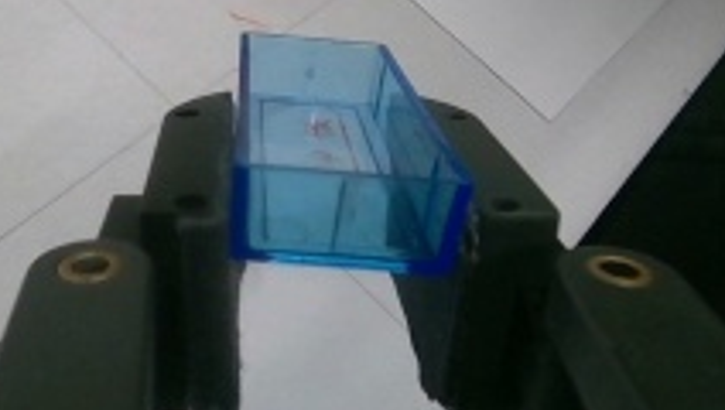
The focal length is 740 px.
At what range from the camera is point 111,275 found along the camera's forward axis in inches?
2.96

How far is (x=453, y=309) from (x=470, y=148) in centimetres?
2.6

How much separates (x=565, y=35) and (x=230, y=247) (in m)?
0.216

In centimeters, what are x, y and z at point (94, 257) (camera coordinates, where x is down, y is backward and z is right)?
(0.6, -7.7, -2.9)

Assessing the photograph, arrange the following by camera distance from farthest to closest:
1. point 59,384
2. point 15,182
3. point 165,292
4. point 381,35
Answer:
point 381,35 → point 15,182 → point 165,292 → point 59,384

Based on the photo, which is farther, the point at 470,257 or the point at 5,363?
the point at 470,257

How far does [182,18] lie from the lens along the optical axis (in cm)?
22.1

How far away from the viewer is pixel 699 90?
305 millimetres

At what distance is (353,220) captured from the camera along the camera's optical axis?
0.095 metres

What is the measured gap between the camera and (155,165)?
0.095 meters

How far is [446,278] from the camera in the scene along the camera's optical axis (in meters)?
0.100

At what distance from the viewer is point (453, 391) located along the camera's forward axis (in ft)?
0.322

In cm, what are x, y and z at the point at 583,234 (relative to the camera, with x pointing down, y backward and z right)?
(0.9, -23.6, 6.6)

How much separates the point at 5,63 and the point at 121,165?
0.144 ft

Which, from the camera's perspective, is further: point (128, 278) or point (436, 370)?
point (436, 370)

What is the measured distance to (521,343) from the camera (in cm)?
9.6

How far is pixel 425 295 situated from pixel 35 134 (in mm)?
129
